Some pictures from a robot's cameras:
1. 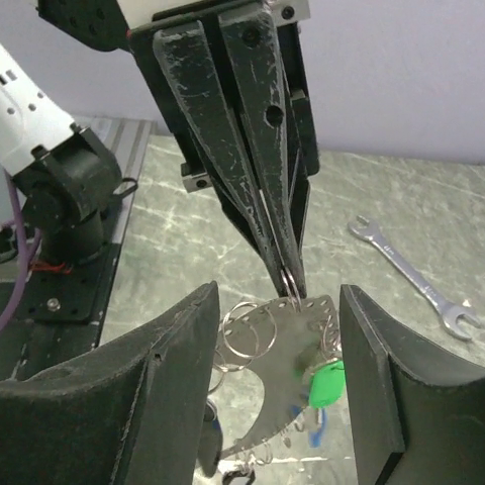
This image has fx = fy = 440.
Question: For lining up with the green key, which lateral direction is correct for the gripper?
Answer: right

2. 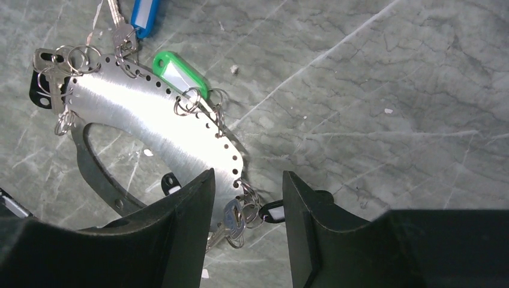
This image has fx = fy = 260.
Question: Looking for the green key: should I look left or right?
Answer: left

